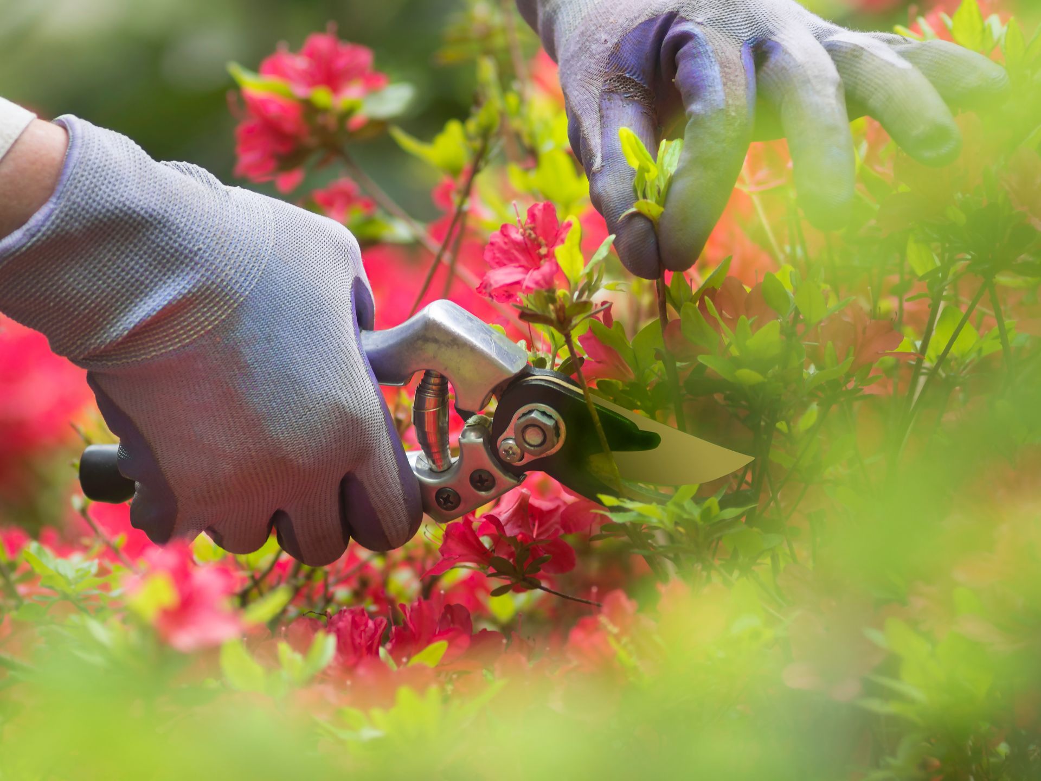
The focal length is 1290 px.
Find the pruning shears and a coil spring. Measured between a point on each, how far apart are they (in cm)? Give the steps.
Pruning shears: pixel (506, 435), depth ~ 36.3 cm
Coil spring: pixel (433, 420), depth ~ 37.7 cm
Difference in the image plane ~ 2.2 cm
Depth difference = 37.7 - 36.3 = 1.4 cm
Distance = sqrt(difference in the image plane**2 + depth difference**2) = sqrt(2.2**2 + 1.4**2) = 2.6 cm
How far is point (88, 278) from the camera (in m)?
0.35
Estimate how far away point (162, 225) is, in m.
0.35
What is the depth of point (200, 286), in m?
0.35
